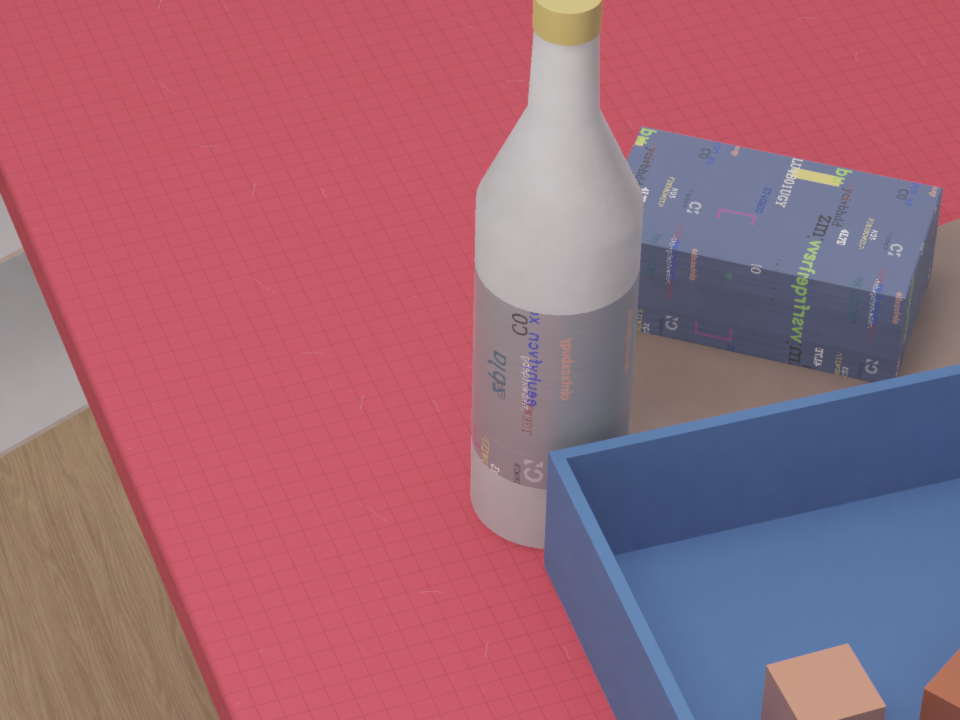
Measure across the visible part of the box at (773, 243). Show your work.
Real size ≈ 10.8 cm
Endpoints: (750, 355), (791, 157)
Size in pixels = √((791 - 750)² + (355 - 157)²) = 202 px
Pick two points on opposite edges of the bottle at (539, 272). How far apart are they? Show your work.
Real size ≈ 7.5 cm
Endpoints: (474, 270), (638, 276)
Size in pixels = √((638 - 474)² + (276 - 270)²) = 164 px
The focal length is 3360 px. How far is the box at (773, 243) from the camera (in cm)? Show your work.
Distance from the camera = focal length · real size / size in pixels = 3360 · 10.8 / 202 = 179.6 cm
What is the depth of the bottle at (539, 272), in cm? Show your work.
Distance from the camera = focal length · real size / size in pixels = 3360 · 7.5 / 164 = 153.7 cm
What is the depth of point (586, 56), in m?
1.450
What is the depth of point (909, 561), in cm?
161.0
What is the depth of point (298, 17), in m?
1.934
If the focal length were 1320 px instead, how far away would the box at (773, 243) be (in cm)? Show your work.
Distance from the camera = focal length · real size / size in pixels = 1320 · 10.8 / 202 = 70.6 cm
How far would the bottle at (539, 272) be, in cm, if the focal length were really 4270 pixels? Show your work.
Distance from the camera = focal length · real size / size in pixels = 4270 · 7.5 / 164 = 195.3 cm
